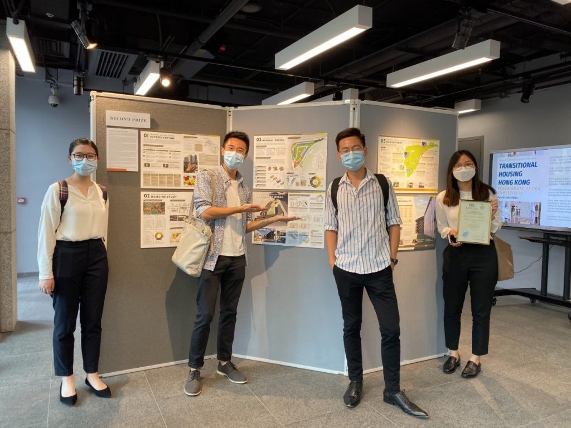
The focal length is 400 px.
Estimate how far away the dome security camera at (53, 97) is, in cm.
636.7
